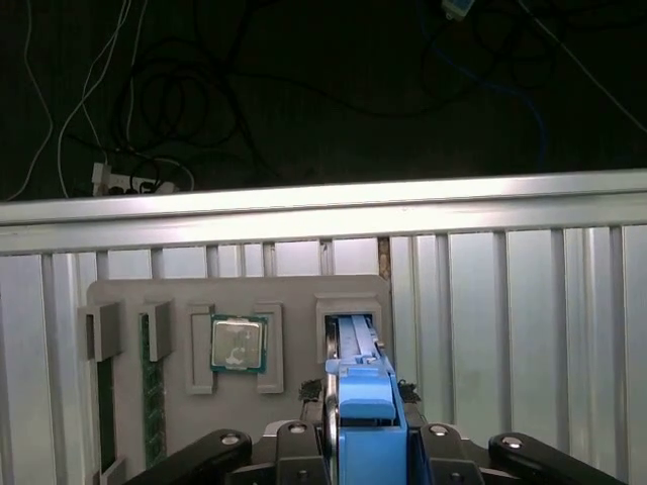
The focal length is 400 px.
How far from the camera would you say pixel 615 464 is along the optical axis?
276 mm

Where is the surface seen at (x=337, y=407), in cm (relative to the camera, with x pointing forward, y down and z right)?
(12.6, 5.1, 0.4)

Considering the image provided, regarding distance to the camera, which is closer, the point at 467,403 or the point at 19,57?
the point at 467,403

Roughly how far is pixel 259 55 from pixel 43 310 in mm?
986

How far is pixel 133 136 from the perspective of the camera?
1.110m

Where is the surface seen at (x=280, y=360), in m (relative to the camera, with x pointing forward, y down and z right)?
(0.262, 0.074, -0.028)

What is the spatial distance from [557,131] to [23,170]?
1498 mm

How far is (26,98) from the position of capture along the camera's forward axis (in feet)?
3.693

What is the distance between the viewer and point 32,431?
0.285 meters

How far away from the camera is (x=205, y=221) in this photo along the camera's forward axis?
27.9 centimetres

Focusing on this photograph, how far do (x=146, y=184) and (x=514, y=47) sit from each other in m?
1.068

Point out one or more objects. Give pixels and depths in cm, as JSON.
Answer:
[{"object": "ribbed metal table", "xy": [505, 303], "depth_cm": 27.5}, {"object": "grey tray", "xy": [161, 293], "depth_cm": 27.1}, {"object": "disk", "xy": [354, 343], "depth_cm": 18.1}, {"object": "square chip", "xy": [238, 343], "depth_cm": 25.9}]

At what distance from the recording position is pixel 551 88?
107.5cm

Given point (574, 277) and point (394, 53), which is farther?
point (394, 53)

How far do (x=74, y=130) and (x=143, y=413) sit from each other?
113.6 cm

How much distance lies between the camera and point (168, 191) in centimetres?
110.0

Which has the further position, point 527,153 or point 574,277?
point 527,153

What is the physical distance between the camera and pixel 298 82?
1085mm
